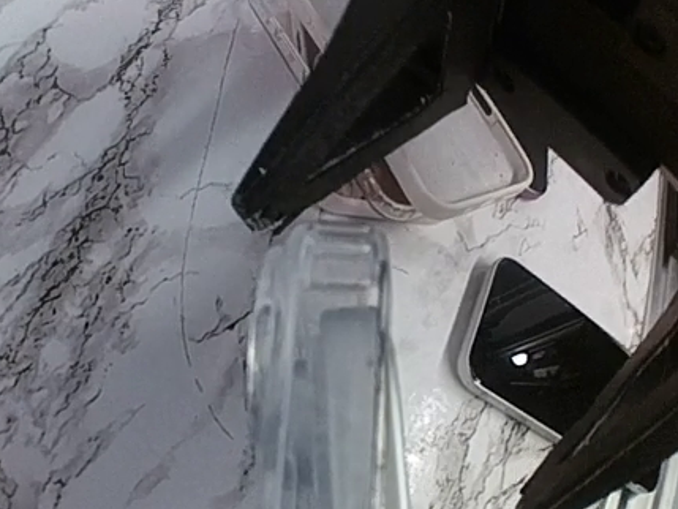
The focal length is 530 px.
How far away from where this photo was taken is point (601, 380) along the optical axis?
0.24 metres

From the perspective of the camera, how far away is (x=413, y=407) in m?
0.21

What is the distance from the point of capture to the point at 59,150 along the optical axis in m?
0.20

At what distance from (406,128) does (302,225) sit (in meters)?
0.10

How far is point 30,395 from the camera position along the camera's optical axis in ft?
0.51

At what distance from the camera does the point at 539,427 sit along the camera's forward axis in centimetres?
21.9

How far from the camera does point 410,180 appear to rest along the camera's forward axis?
0.715 feet

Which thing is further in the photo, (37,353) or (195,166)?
(195,166)

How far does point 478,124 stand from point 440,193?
6.2 centimetres

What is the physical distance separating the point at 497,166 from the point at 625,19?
16.0 centimetres

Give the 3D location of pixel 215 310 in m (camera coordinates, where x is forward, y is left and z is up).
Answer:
(0.196, 0.046, -0.021)

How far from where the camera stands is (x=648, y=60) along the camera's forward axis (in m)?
0.09

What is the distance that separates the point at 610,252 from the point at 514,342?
0.12m

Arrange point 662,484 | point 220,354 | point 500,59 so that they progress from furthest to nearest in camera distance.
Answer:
point 662,484 > point 220,354 > point 500,59

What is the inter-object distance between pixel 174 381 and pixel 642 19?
174mm

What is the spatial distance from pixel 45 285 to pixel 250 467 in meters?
0.10

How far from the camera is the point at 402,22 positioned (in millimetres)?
90

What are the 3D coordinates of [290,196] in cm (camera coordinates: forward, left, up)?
(10.8, 1.0, 1.2)

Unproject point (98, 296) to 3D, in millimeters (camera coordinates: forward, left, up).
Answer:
(181, 88, -15)

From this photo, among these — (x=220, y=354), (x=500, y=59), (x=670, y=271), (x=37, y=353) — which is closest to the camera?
(x=500, y=59)

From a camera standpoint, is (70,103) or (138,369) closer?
(138,369)

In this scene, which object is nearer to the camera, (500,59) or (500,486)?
(500,59)

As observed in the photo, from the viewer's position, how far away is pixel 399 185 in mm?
223
